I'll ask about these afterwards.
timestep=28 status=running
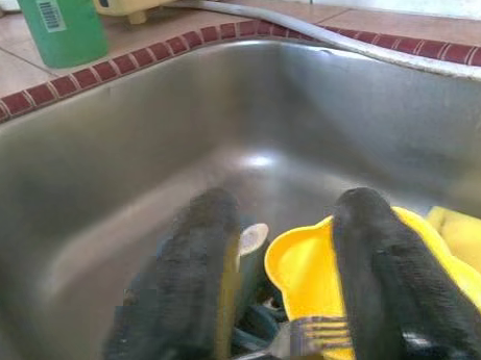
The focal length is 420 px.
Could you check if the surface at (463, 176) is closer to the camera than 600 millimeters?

Yep

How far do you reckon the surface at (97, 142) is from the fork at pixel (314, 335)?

253 millimeters

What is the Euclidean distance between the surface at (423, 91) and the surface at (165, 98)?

238 millimeters

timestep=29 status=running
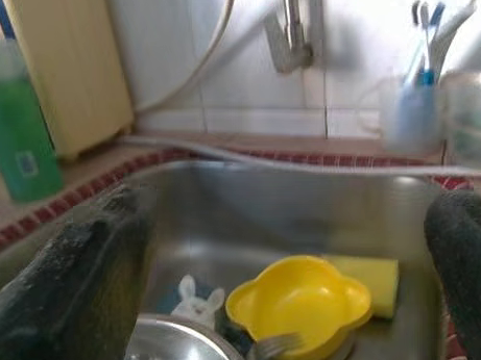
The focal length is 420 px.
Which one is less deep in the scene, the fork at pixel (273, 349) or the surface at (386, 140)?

The fork at pixel (273, 349)

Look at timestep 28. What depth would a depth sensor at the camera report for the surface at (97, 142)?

384 millimeters

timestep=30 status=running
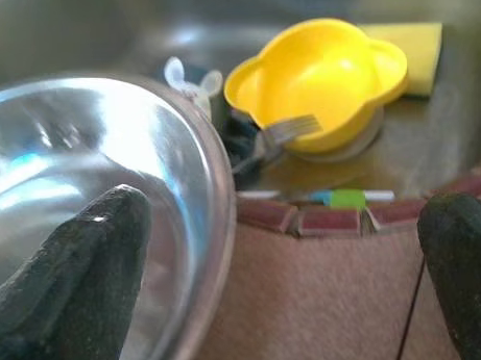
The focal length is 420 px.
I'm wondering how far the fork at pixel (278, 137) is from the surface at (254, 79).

68 millimeters

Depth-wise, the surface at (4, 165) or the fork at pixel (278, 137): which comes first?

The surface at (4, 165)

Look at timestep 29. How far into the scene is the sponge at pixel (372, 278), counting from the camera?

477 millimeters

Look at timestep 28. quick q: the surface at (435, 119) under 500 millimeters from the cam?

Yep

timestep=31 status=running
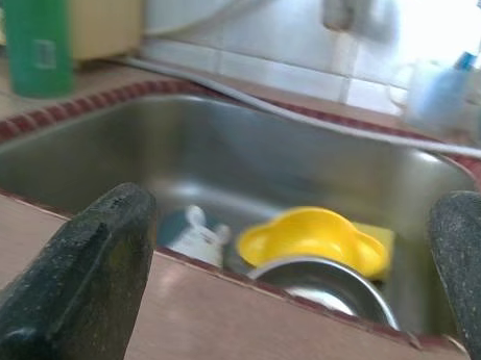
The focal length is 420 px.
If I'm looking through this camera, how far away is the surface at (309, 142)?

516 millimeters

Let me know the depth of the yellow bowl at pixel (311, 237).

457 millimeters

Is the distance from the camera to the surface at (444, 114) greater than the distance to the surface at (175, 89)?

Nope

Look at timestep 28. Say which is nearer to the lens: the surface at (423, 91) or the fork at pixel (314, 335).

The fork at pixel (314, 335)

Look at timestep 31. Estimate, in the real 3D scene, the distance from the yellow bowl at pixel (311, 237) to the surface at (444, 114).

211 millimeters

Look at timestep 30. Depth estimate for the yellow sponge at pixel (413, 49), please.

375 millimeters

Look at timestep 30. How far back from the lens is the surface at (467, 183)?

128 millimeters

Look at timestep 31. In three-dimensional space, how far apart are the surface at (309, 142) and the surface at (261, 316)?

351 millimeters

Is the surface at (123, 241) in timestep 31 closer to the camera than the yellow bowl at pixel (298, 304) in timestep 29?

Yep

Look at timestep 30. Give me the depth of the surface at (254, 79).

367 millimeters

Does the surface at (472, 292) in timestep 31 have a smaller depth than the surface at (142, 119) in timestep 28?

Yep

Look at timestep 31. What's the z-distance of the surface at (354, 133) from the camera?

484 millimeters

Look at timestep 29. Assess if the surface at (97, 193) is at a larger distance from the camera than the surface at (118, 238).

Yep

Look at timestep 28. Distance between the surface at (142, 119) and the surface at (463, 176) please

288 millimeters

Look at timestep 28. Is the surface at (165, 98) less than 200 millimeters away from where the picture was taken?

Nope

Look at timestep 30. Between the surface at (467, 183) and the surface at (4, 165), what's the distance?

174 millimeters

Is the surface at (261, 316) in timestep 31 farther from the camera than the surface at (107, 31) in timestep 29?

Nope

